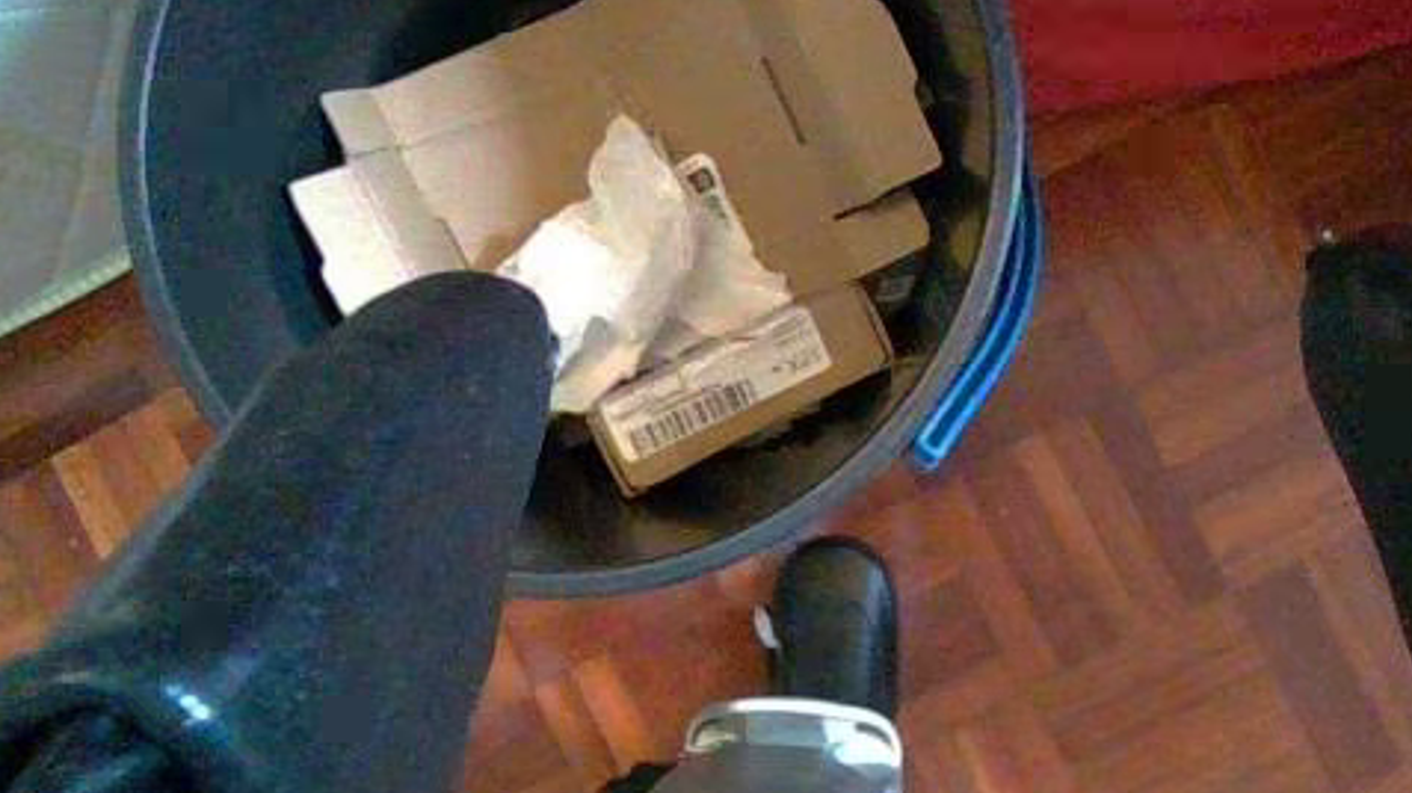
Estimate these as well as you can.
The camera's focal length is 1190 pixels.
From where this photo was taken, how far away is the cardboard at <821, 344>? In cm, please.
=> It's 48.3 cm away.
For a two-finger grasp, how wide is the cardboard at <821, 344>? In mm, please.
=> 41 mm or so.
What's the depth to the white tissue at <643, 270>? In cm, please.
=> Estimated at 48.2 cm.
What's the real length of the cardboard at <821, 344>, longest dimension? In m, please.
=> Looks like 0.124 m.
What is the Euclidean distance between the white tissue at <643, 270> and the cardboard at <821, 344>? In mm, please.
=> Best guess: 78 mm.
